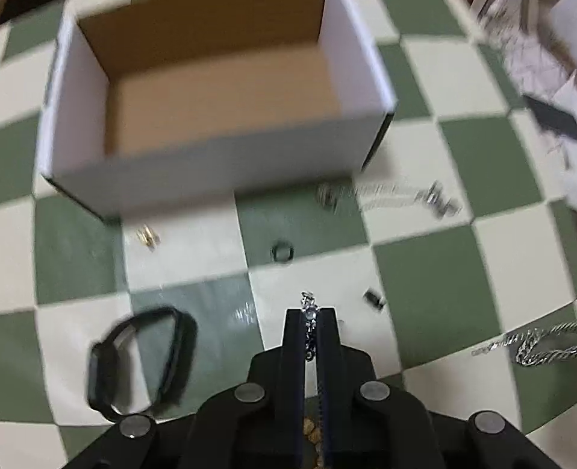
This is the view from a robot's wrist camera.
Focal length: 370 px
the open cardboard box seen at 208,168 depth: 19.3 cm
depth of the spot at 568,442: 19.1 cm
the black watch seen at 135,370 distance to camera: 20.2 cm
